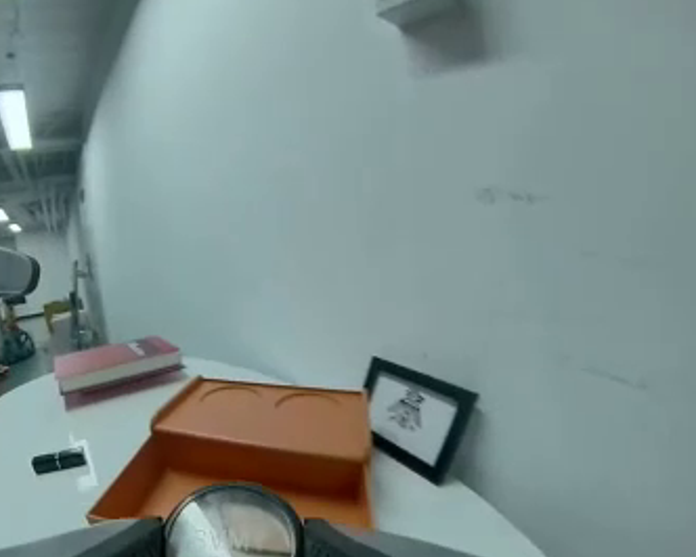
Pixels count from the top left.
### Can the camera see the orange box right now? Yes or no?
yes

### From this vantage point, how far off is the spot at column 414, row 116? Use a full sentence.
The spot at column 414, row 116 sits 412 millimetres from the camera.

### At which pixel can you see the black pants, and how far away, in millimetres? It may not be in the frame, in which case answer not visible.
not visible

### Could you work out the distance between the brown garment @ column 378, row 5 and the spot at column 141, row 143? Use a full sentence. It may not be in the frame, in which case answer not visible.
not visible

